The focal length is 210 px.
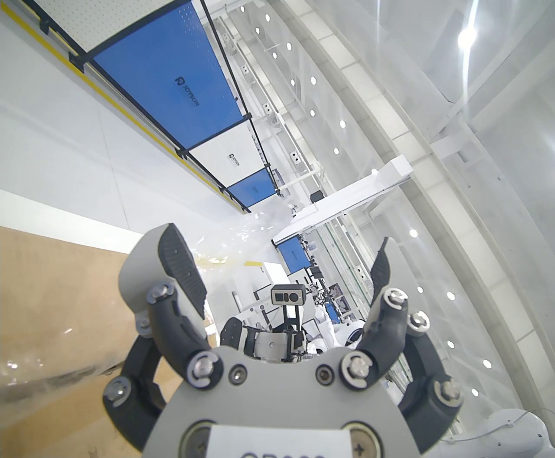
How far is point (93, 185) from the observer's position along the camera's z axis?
118.6cm

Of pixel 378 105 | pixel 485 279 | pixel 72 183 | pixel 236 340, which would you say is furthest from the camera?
pixel 378 105

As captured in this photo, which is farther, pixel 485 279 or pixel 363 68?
pixel 363 68

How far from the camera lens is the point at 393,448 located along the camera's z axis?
46 mm

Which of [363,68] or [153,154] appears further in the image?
[363,68]

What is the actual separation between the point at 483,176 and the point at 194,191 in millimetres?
8736

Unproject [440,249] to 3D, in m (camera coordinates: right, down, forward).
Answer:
(5.918, 0.774, 7.638)

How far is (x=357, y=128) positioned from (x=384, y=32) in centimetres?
321.2

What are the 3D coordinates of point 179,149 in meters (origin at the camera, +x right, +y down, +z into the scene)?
(-1.409, -1.074, 2.751)

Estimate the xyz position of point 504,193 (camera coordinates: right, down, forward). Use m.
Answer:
(6.915, -1.115, 6.009)

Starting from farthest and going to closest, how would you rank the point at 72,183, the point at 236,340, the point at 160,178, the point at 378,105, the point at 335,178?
the point at 335,178 > the point at 378,105 > the point at 160,178 > the point at 72,183 > the point at 236,340

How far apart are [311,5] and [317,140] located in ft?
18.232

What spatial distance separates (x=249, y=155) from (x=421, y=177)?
6.404m

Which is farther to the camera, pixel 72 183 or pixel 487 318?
pixel 487 318

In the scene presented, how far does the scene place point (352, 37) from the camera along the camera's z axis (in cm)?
764.1

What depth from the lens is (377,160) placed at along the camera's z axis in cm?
830.4

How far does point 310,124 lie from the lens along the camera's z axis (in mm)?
9345

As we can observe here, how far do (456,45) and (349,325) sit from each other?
26.727 feet

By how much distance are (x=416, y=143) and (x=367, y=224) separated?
12.919 ft

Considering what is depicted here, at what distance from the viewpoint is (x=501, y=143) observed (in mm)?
5554

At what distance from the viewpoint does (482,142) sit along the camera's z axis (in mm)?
6042

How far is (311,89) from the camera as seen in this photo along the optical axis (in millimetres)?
8800

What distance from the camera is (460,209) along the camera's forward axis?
6.698m
